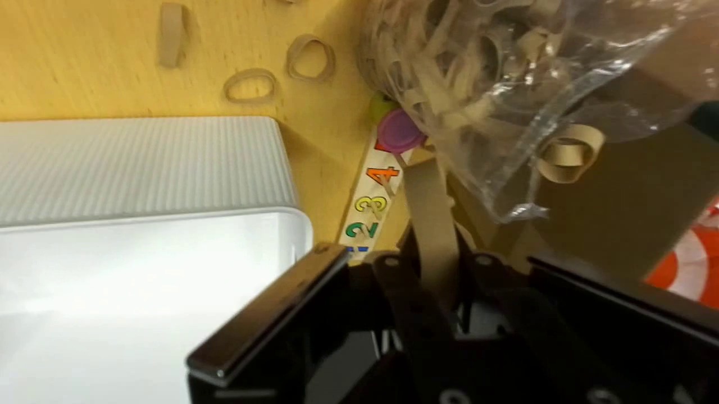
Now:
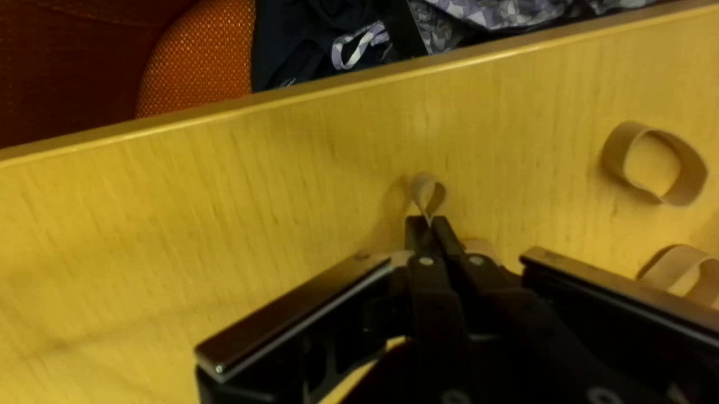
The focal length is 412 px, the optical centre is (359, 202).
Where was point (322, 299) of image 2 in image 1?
on the gripper
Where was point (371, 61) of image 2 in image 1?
out of view
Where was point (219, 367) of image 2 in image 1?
on the gripper
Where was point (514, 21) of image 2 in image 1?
out of view
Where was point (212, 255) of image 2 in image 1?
out of view
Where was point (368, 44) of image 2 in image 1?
out of view
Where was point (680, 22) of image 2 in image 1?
out of view
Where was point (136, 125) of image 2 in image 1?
out of view
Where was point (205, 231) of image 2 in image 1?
out of view
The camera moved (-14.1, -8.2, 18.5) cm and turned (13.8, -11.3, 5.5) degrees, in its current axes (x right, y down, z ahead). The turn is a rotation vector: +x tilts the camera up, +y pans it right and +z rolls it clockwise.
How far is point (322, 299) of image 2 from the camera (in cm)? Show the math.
In image 1: it moves with the camera, so can't triangulate
Depth by eye ≈ 10.5 cm
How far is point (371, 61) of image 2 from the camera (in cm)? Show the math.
In image 1: out of view, so can't triangulate
Depth by eye ≈ 38.8 cm
